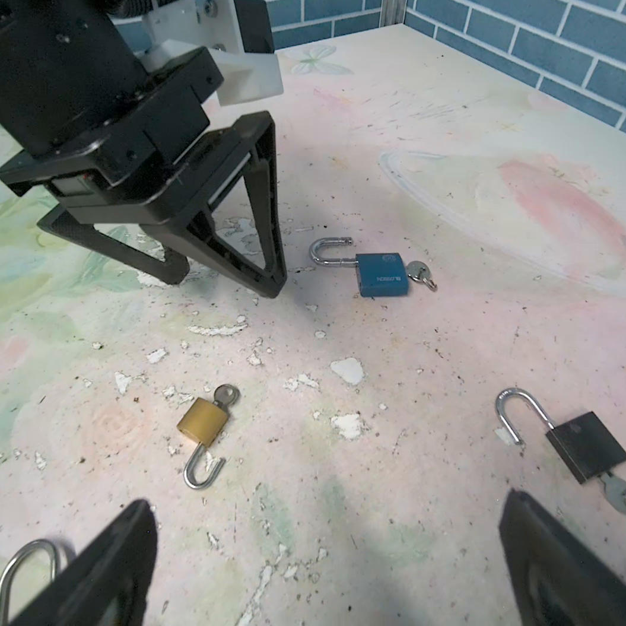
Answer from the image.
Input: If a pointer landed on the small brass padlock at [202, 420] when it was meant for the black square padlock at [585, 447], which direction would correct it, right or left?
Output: right
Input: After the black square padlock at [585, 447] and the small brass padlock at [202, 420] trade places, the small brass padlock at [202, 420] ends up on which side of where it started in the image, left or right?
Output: right
